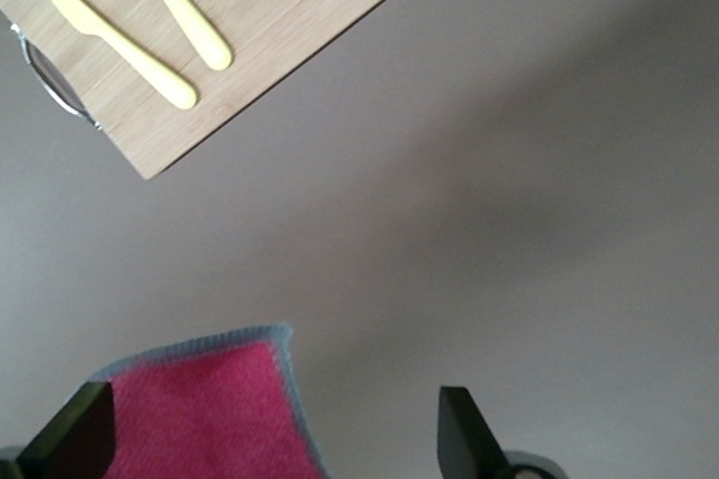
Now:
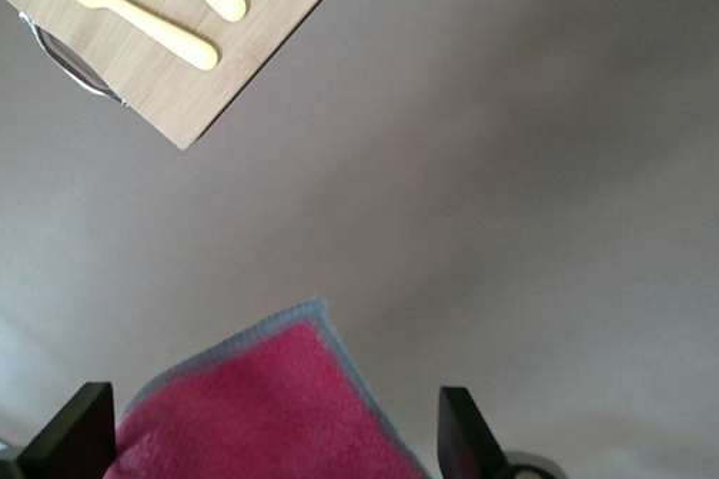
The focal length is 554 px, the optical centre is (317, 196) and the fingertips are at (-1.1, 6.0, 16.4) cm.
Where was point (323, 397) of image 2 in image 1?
[264, 413]
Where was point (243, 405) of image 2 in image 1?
[193, 406]
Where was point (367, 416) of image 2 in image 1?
[298, 439]
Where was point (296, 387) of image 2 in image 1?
[243, 399]
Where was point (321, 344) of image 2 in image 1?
[275, 365]
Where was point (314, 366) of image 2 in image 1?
[263, 384]
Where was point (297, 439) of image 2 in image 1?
[234, 447]
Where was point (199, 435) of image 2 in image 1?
[152, 428]
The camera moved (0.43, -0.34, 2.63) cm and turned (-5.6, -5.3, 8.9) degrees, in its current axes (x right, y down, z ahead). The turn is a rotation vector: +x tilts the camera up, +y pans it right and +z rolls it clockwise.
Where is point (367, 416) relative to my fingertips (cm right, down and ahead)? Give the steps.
Match in image 1: (298, 439)
Lens distortion: small
Corrected for the turn = (298, 439) rotated by (5.6, 5.3, -8.9) degrees = (381, 374)
Parallax in y = 374 − 416 = -42 px
Pixels from centre = 374 − 196 = 178 px
Depth = (focal length × move down − pixels from centre × move ahead) ÷ parallax = (554 × (-0.34) − 178 × 2.63) ÷ (-42) = (-188.36 − 468.14) ÷ (-42) = -656.5 ÷ (-42) = 15.6 cm
Right of the camera = (x − centre x) × depth ÷ focal length = (367 − 317) × 15.6 ÷ 554 = 1.4 cm
Down from the camera = (y − centre y) × depth ÷ focal length = (416 − 196) × 15.6 ÷ 554 = 6.2 cm
Offset = (right, down, depth) − fingertips = (1.4, 6.2, 15.6) − (-1.1, 6.0, 16.4) = (2.5, 0.2, -0.8) cm
Is that point where the fingertips would close? maybe
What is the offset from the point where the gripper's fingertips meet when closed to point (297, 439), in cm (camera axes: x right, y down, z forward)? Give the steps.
Match in image 1: (234, 447)
Lens distortion: small
Corrected for the turn = (234, 447) rotated by (5.6, 5.3, -8.9) degrees = (322, 389)
Parallax in y = 389 − 439 = -50 px
Pixels from centre = 389 − 196 = 193 px
Depth = (focal length × move down − pixels from centre × move ahead) ÷ parallax = (554 × (-0.34) − 193 × 2.63) ÷ (-50) = (-188.36 − 507.59) ÷ (-50) = -695.95 ÷ (-50) = 13.9 cm
Right of the camera = (x − centre x) × depth ÷ focal length = (297 − 317) × 13.9 ÷ 554 = -0.5 cm
Down from the camera = (y − centre y) × depth ÷ focal length = (439 − 196) × 13.9 ÷ 554 = 6.1 cm
Offset = (right, down, depth) − fingertips = (-0.5, 6.1, 13.9) − (-1.1, 6.0, 16.4) = (0.6, 0.1, -2.5) cm
Is that point where the fingertips would close? yes
